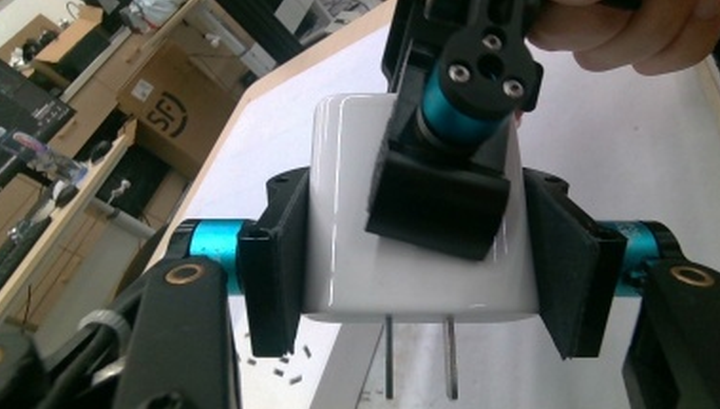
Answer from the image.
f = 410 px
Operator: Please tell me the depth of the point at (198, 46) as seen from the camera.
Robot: 103.7in
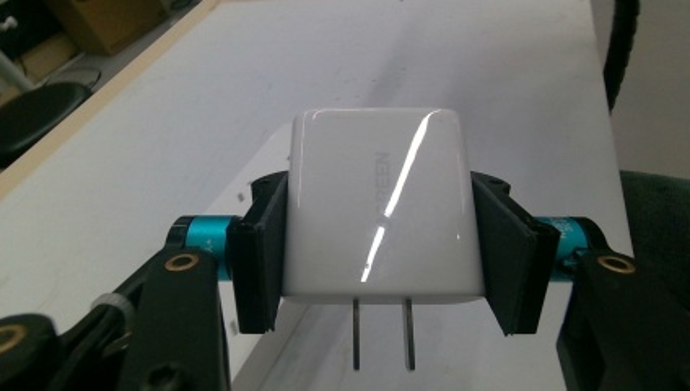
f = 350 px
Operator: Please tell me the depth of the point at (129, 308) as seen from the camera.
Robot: 2.7in
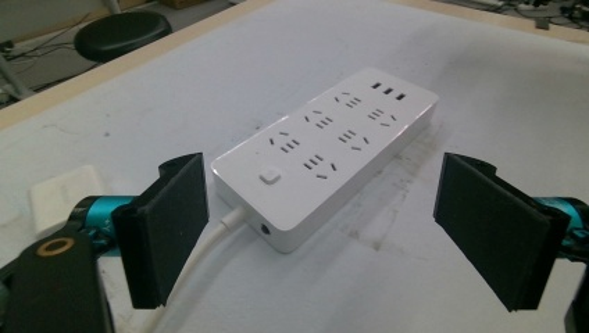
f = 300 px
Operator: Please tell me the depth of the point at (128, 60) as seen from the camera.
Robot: 16.0in
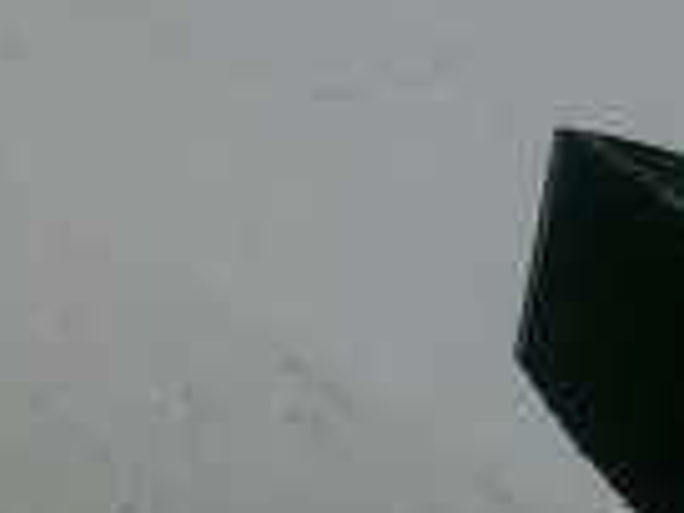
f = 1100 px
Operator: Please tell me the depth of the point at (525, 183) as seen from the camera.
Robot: 9.6in
